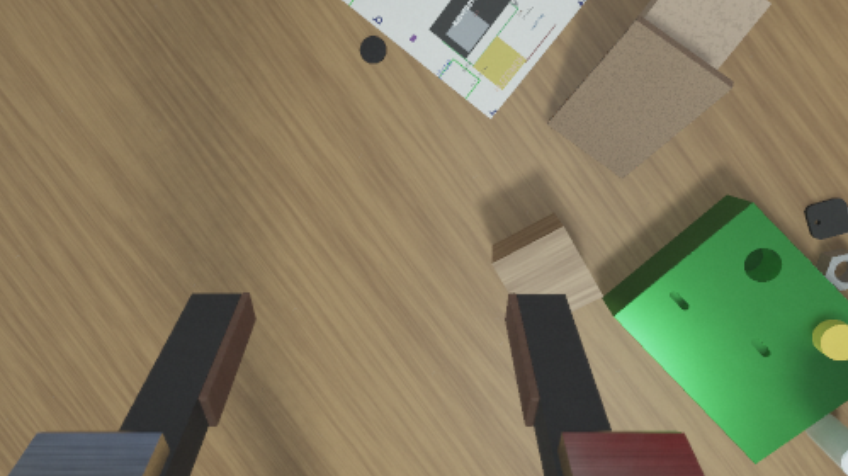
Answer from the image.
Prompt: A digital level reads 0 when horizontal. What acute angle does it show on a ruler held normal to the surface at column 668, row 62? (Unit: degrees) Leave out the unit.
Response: 50

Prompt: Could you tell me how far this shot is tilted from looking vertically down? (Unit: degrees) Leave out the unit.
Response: 15

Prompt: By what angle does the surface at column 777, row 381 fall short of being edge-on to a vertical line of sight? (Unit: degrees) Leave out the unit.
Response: 90

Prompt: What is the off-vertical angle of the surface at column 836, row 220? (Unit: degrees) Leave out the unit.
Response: 90

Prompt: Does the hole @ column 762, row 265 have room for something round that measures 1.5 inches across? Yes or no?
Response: No

